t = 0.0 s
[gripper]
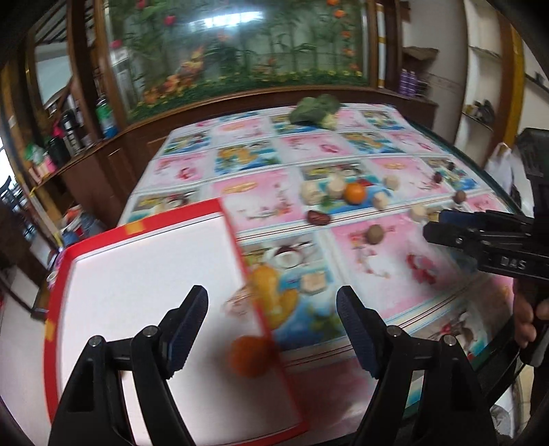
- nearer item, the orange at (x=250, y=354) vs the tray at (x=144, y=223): the orange
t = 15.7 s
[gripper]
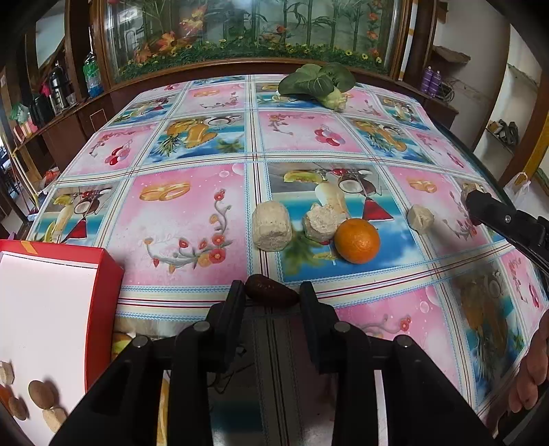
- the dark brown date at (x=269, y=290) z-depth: 0.116 m
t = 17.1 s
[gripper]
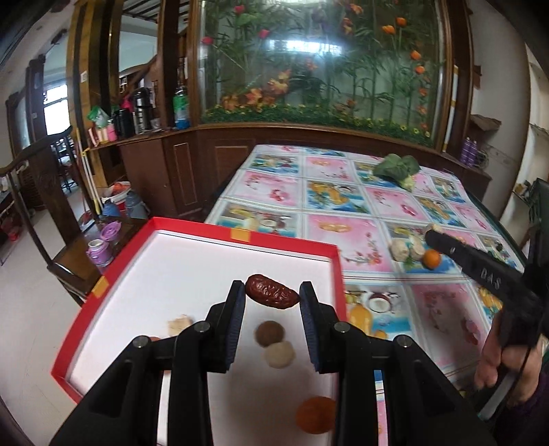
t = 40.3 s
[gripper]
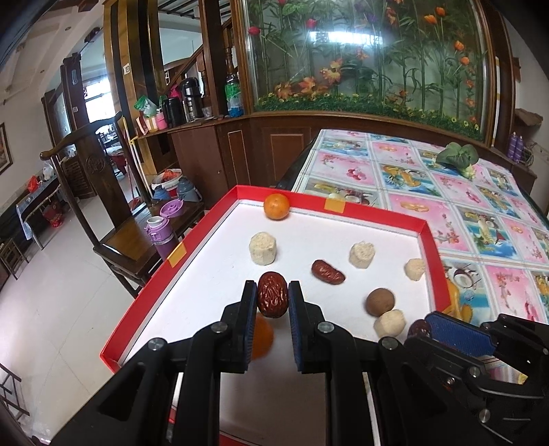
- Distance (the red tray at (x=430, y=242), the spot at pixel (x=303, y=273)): 0.153 m
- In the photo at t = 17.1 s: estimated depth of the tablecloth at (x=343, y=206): 0.389 m
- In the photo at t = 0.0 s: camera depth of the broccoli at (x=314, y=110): 0.453 m
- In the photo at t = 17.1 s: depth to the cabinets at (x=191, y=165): 1.373 m
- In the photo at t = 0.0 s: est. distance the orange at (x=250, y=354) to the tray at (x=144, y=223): 0.207 m
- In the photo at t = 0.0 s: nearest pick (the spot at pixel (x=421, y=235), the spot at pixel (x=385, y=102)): the spot at pixel (x=421, y=235)
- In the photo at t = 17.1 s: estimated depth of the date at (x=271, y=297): 0.112 m
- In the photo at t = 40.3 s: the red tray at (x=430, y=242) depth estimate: 0.192 m
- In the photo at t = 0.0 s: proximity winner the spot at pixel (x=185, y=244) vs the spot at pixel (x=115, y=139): the spot at pixel (x=185, y=244)
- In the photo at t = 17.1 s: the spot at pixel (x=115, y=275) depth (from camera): 0.196 m
